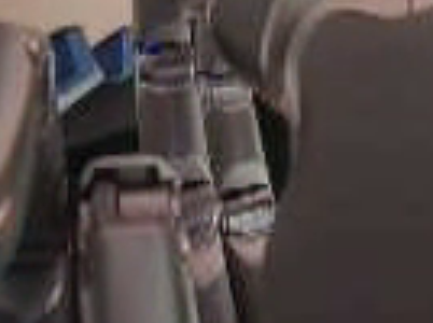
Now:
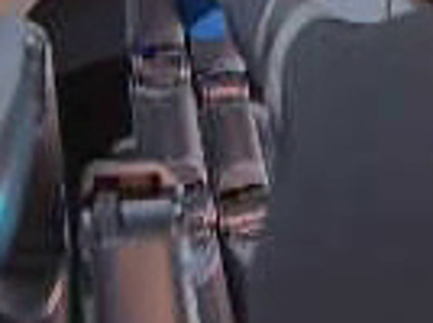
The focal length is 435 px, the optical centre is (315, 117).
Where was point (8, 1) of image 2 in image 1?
hidden
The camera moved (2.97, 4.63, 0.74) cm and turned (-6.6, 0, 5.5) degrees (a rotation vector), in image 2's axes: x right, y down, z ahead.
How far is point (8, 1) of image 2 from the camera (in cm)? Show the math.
Match in image 1: hidden, so can't triangulate
Depth ~ 24.7 cm
